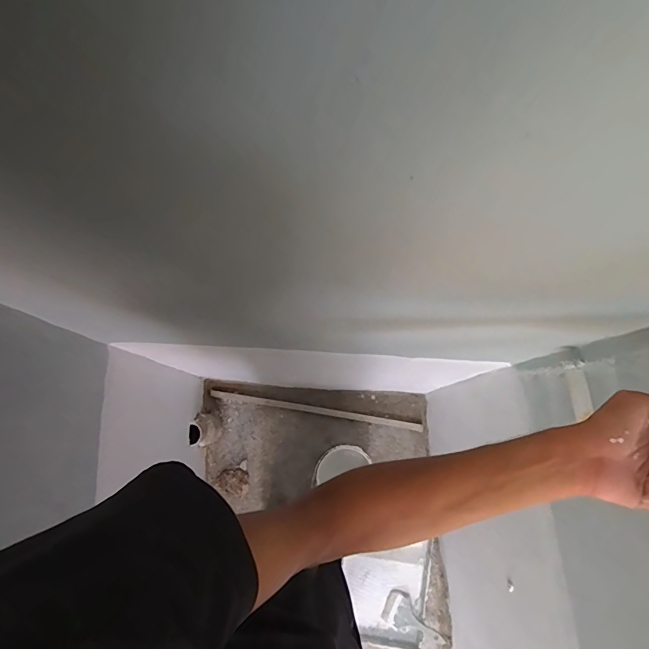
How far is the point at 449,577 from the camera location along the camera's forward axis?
51.02 inches

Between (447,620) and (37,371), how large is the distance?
1427mm

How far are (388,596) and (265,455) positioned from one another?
2.009ft

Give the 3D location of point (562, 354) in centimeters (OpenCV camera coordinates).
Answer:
(34.7, 4.4, 59.5)

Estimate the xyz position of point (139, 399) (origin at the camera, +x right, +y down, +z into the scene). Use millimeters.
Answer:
(-421, 170, 931)

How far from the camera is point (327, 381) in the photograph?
1.439m

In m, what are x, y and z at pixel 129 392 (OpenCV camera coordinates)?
(-0.418, 0.146, 0.874)

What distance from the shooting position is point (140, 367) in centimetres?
92.5

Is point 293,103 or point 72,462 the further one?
point 72,462

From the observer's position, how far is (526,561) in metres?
0.762

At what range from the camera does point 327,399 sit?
1.508m

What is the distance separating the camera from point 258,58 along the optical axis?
0.342 m

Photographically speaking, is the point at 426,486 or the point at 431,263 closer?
the point at 426,486

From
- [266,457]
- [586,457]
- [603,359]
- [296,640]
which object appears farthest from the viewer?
[266,457]

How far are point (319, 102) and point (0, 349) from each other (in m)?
0.471

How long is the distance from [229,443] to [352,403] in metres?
0.471

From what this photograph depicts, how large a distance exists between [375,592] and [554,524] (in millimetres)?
935

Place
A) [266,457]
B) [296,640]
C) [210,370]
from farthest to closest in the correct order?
[266,457] → [210,370] → [296,640]

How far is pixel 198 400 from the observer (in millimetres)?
1344

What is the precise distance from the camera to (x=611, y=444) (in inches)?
13.78

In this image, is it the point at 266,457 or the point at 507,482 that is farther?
the point at 266,457

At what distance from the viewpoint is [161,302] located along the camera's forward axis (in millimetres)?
516

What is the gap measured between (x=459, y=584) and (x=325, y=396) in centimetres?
71.7
